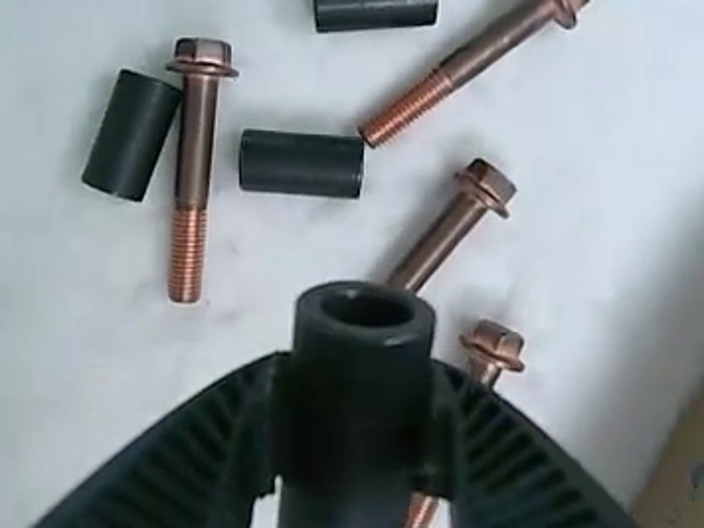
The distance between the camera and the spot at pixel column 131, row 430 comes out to 263 mm.
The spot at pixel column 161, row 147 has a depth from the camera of 246 mm.
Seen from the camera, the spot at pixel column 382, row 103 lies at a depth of 253 mm.
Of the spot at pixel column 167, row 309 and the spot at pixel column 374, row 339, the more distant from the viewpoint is the spot at pixel column 167, row 309.
